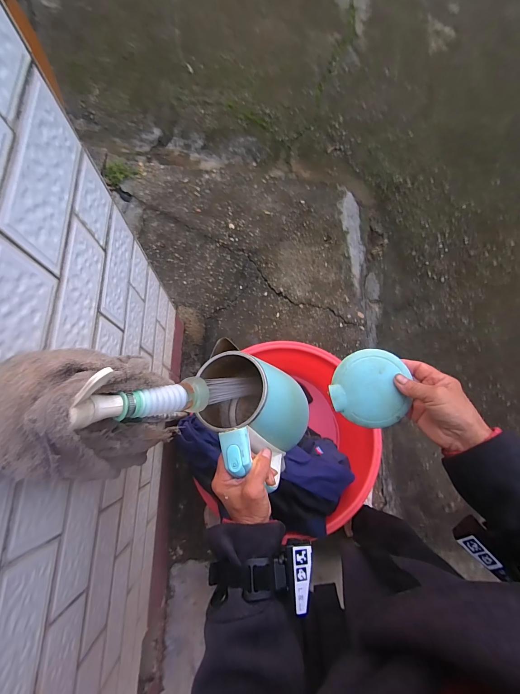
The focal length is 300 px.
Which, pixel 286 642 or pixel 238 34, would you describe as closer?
pixel 286 642

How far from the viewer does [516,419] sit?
1.213m

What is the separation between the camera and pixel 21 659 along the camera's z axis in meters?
0.317

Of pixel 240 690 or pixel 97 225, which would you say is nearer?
pixel 240 690

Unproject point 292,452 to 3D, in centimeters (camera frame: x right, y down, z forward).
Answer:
(9.5, 30.4, 86.9)

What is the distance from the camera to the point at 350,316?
1.226 metres

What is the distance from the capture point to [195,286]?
1.240 metres

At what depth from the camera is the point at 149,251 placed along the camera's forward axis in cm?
124.4

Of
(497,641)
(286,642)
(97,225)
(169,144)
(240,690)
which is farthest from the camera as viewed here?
(169,144)

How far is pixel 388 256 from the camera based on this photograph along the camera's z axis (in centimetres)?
142.5

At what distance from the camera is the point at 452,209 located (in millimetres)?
1464

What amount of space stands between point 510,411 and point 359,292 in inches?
30.60

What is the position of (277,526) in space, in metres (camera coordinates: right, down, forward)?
(0.021, 0.212, 0.355)

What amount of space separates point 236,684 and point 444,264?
157.4cm

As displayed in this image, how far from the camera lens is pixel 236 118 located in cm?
157.2

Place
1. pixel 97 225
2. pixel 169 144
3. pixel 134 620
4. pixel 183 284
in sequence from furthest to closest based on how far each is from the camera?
pixel 169 144 → pixel 183 284 → pixel 134 620 → pixel 97 225

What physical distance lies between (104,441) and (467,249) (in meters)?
1.681

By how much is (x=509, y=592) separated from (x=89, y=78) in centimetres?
235.3

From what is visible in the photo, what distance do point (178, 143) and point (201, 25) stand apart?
2.329 ft

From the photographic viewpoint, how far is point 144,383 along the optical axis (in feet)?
0.927

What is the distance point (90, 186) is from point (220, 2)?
2.075 meters

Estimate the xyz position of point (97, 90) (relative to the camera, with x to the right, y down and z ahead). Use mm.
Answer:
(-847, -1334, 1565)

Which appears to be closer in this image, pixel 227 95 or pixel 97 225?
pixel 97 225
